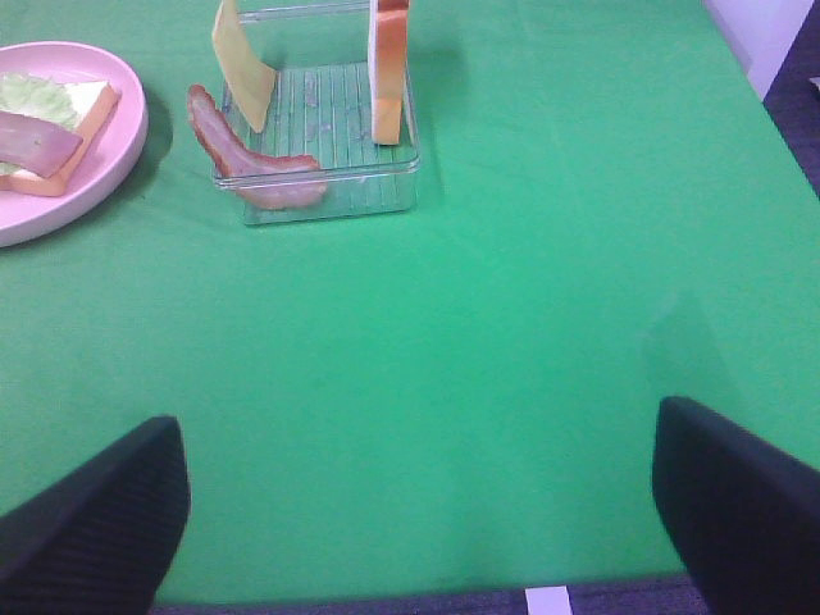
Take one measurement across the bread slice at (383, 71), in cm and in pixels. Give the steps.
True size ≈ 2.3 cm
Opposite edges: (369, 71), (403, 72)
Size in the image = √((403 - 369)² + (72 - 71)²) = 34 px
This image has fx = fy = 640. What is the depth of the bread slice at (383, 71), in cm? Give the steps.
Distance from the camera = focal length · true size / size in the image = 640 · 2.3 / 34 = 43.3 cm
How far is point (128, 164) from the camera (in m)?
0.455
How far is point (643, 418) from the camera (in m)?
0.349
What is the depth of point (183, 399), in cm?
36.6
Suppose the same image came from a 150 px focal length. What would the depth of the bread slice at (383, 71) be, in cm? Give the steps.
Distance from the camera = focal length · true size / size in the image = 150 · 2.3 / 34 = 10.1 cm
